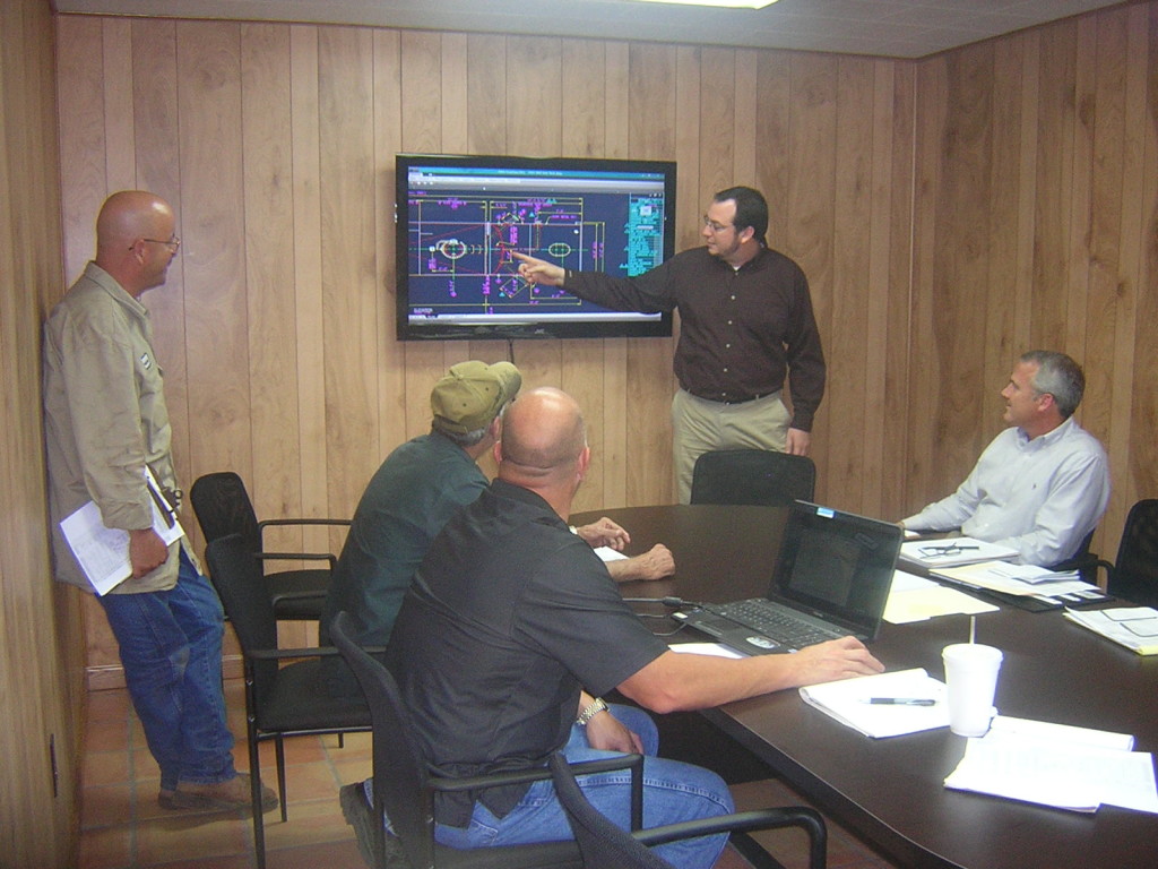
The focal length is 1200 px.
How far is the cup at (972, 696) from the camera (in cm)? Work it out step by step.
Edges: (970, 643), (970, 738)
Physical size ≈ 16.2 cm
Size in pixels = 738 − 643 = 95 px
Depth = focal length × physical size ÷ size in pixels = 1200 × 16.2 ÷ 95 = 204.6 cm
